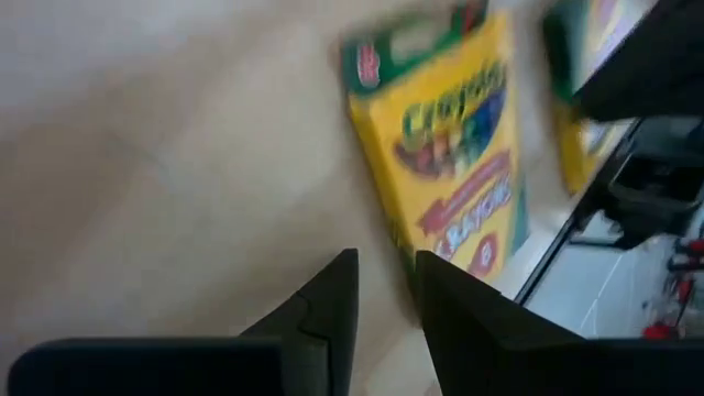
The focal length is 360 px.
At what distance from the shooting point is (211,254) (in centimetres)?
8.0

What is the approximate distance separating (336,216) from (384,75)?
0.134 feet

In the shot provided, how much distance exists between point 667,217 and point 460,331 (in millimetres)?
213

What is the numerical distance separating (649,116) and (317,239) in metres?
0.114

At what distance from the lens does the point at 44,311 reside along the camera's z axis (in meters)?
0.062

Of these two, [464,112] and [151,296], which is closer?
[151,296]

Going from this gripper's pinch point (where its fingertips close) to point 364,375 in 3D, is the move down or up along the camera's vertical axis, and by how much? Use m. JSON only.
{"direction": "down", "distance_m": 0.044}

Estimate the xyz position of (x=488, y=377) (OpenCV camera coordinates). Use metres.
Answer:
(0.023, 0.030, 0.060)

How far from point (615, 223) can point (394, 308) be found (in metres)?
0.188

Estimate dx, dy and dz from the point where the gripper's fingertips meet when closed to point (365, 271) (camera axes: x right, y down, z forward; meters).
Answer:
(-0.007, 0.003, 0.004)

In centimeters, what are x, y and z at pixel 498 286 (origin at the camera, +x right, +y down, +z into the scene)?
(7.4, 4.4, 18.2)

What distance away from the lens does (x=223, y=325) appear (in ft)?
0.282

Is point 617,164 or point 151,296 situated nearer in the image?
point 151,296

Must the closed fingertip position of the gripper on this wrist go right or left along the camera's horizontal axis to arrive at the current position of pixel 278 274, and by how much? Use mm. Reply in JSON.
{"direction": "left", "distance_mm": 30}

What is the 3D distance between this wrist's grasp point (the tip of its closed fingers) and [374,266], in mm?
8

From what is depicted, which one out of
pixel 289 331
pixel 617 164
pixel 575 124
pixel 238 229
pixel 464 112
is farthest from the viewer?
pixel 617 164

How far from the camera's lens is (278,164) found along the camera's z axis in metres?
0.085

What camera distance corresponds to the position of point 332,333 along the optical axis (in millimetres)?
62

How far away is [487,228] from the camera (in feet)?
0.457

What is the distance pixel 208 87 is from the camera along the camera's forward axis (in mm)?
70

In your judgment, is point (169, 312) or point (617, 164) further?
point (617, 164)

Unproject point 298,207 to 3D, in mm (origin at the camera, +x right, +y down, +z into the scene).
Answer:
(-14, 1, 91)

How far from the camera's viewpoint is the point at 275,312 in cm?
6.7

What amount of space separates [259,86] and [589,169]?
209 mm

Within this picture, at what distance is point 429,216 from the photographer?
0.115 meters

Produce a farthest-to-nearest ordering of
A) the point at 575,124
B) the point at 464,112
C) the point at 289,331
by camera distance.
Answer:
1. the point at 575,124
2. the point at 464,112
3. the point at 289,331

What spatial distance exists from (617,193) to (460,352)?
21.3 cm
